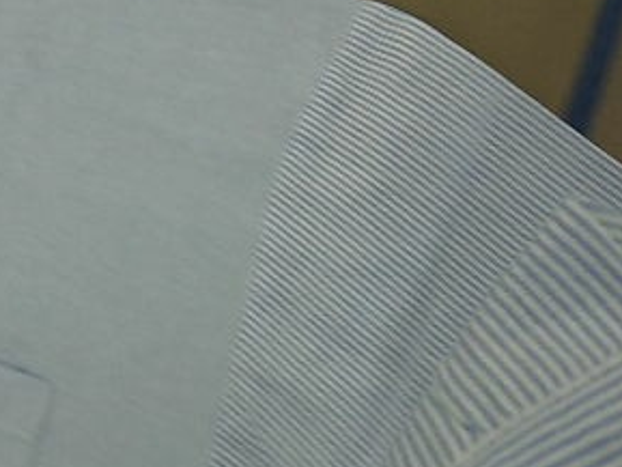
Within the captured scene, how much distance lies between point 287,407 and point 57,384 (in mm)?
85

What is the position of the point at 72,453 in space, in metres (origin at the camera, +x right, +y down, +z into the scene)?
(-0.084, 0.077, 0.347)

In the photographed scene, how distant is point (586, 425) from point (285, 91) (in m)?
0.20

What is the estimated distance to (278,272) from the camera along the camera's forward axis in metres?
0.34

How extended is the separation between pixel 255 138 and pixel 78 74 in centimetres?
8.2

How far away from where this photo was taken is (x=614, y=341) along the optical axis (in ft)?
0.63

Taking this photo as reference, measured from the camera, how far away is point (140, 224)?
36.1 cm

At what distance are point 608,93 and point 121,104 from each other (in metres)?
0.18

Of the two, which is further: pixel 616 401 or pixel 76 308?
pixel 76 308

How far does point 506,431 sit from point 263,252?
0.17 m

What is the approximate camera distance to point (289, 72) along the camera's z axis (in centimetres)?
35.6

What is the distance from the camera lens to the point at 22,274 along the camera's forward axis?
14.71 inches

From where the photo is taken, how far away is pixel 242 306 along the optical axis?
34.5 centimetres

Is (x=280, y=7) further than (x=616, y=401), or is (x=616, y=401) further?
(x=280, y=7)

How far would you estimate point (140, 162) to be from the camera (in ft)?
1.21

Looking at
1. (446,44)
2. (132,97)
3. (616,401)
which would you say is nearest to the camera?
(616,401)

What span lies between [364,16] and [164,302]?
0.404ft

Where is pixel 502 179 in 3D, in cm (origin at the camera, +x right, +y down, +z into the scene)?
(6.3, -1.8, 32.9)

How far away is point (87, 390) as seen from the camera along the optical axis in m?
0.35

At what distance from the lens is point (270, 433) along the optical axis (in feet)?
1.11

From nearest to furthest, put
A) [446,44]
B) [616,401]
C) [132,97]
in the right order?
[616,401], [446,44], [132,97]

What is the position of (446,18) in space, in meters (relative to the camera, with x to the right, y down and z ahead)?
(0.047, -0.075, 0.347)

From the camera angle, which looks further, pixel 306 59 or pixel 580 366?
pixel 306 59
